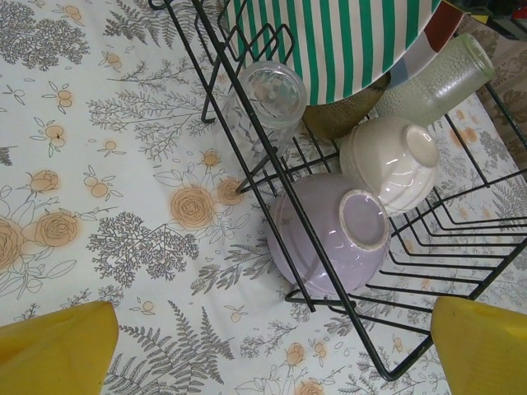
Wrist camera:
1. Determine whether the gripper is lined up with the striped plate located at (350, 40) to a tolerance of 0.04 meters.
nope
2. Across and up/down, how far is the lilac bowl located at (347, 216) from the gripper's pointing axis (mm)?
right by 61 millimeters and down by 51 millimeters
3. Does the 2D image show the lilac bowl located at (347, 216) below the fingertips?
nope
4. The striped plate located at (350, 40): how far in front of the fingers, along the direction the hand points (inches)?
9.1 inches
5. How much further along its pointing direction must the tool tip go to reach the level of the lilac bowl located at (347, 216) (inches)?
6.0 inches
